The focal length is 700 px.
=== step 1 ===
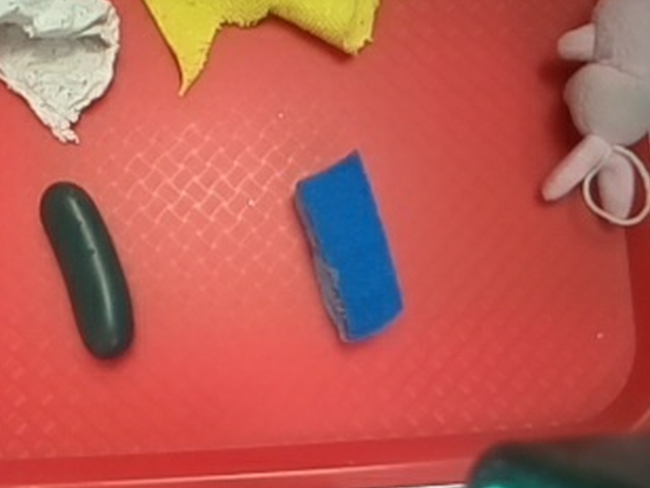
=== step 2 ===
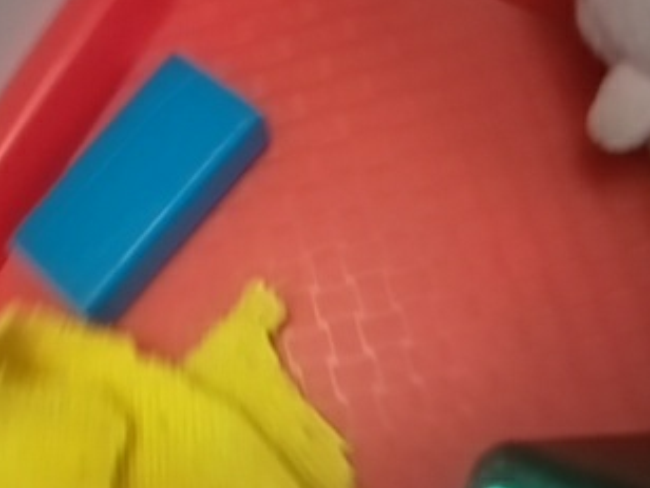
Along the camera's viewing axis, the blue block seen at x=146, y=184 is 6.4 inches out.
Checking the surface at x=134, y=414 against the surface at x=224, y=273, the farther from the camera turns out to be the surface at x=224, y=273.
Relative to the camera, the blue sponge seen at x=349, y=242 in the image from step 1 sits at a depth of 11.4 inches.
